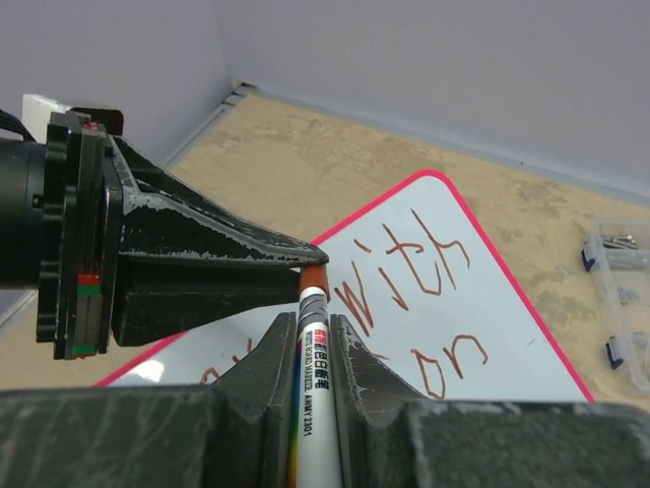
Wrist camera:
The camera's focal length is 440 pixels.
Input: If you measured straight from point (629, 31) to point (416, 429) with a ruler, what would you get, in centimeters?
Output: 58 cm.
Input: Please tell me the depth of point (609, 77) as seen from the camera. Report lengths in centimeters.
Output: 50 cm.
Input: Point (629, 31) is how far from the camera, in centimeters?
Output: 46 cm.
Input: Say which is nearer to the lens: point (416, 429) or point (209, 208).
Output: Point (416, 429).
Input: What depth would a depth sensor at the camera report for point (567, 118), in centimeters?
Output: 56 cm.
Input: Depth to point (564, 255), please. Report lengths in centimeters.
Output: 52 cm.
